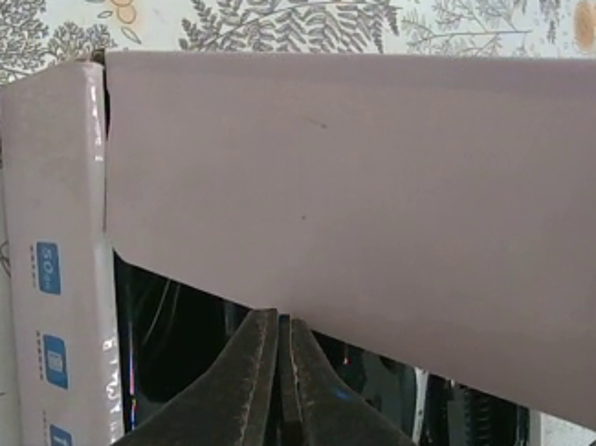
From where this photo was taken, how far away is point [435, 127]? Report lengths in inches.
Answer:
4.8 inches or so.
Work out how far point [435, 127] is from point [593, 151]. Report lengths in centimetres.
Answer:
Around 2.7 centimetres.
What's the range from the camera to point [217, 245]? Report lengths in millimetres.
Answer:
It's about 165 millimetres away.
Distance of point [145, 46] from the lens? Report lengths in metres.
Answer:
Point [145, 46] sits about 0.280 metres away.
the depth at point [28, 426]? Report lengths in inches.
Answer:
Estimated at 9.3 inches.
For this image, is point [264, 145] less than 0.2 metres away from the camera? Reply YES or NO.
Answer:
YES
